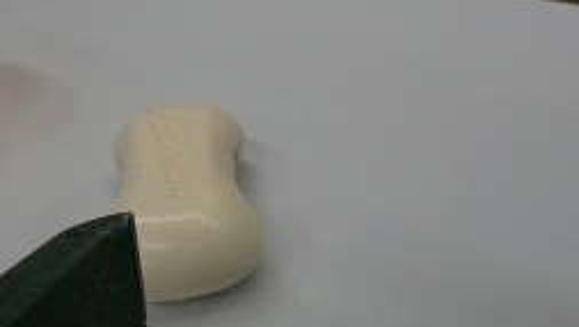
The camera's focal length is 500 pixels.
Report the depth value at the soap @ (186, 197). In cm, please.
Approx. 15.9 centimeters.
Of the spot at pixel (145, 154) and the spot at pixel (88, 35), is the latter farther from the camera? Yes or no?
Yes.
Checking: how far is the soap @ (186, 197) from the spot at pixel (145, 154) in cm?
Approx. 3.1 centimeters.
